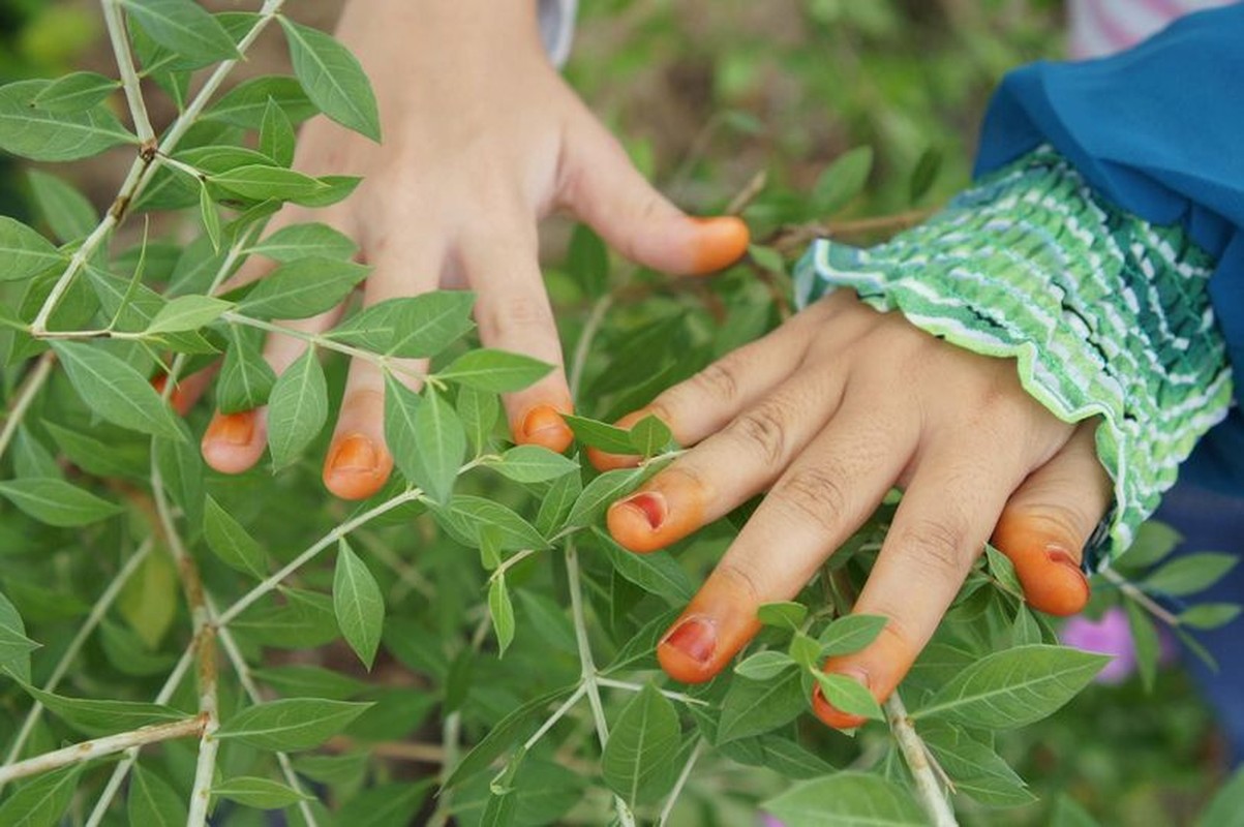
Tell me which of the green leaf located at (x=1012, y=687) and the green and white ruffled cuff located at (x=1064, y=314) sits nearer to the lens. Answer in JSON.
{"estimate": "green leaf"}
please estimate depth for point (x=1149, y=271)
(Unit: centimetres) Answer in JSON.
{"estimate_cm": 50.1}
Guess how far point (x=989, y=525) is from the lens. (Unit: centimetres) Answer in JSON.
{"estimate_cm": 45.1}
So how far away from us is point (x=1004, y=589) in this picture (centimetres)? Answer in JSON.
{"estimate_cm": 43.4}
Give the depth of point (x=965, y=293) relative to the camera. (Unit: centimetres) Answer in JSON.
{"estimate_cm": 47.7}
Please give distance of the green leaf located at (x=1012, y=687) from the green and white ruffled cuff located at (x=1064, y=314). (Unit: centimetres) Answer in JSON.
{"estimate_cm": 11.7}
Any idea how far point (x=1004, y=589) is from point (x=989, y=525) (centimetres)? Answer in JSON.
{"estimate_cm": 2.1}
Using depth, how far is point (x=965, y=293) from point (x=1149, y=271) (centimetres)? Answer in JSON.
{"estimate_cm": 5.6}
